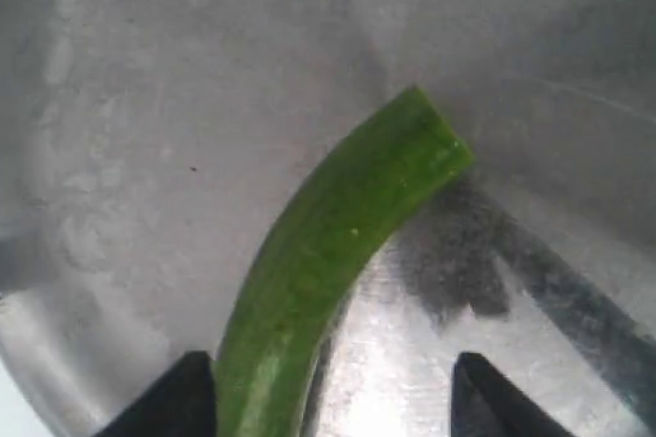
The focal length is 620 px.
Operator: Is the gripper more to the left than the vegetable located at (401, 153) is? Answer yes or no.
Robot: Yes.
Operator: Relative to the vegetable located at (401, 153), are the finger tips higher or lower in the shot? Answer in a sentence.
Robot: In the shot, the finger tips appear lower than the vegetable located at (401, 153).
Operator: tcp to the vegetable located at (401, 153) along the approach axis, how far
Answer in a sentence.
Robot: The approach-axis offset between the TCP and the vegetable located at (401, 153) is 4.1 cm.
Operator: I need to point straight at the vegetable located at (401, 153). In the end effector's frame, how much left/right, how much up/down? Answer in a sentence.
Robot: In the gripper's frame, pointing the fingers straight at the vegetable located at (401, 153) calls for a shift of 1.6 cm right and 3.8 cm up.
